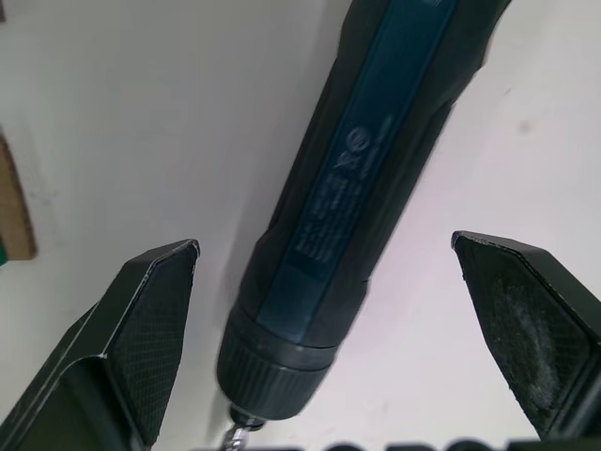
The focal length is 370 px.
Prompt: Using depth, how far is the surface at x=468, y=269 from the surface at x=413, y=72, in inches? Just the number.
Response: 2.1

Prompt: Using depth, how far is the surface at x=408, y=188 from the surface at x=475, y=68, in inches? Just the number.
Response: 1.5

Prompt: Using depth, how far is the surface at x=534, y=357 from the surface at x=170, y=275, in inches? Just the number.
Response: 3.0

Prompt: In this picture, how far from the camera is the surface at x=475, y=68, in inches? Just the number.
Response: 4.0

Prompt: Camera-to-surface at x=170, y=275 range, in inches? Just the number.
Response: 3.2

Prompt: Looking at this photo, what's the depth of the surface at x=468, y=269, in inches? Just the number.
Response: 3.8

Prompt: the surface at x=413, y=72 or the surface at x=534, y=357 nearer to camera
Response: surface at x=534, y=357

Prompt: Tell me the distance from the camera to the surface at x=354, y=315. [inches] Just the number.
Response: 4.9

